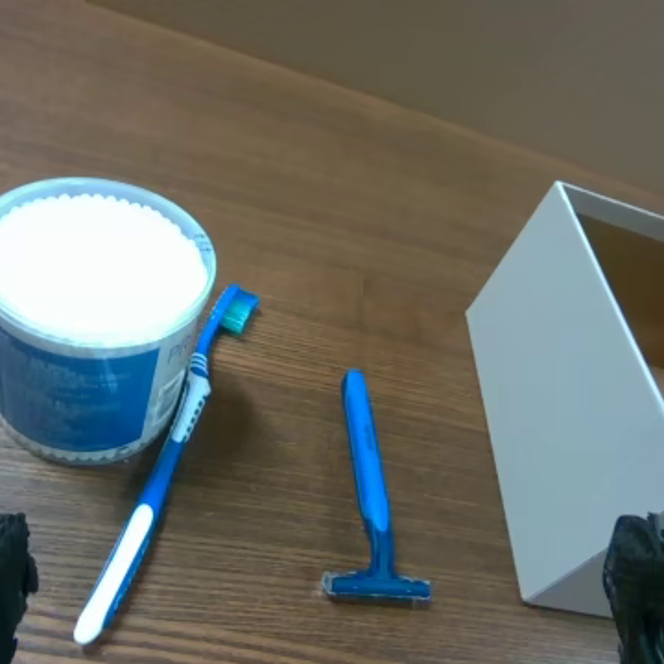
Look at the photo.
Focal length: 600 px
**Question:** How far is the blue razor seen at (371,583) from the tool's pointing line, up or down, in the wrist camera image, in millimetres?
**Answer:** 117 mm down

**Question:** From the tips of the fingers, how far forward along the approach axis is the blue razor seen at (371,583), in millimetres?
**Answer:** about 95 mm

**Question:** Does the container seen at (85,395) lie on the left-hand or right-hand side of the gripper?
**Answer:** left

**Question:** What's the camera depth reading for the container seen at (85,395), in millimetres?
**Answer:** about 201 mm

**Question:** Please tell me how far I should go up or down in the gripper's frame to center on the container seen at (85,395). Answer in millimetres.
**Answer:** 35 mm down

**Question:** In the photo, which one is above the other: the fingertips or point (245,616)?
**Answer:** the fingertips

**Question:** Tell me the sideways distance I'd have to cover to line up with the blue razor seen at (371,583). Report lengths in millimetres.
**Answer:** 20 mm to the right

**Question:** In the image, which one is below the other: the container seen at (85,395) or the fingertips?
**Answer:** the fingertips

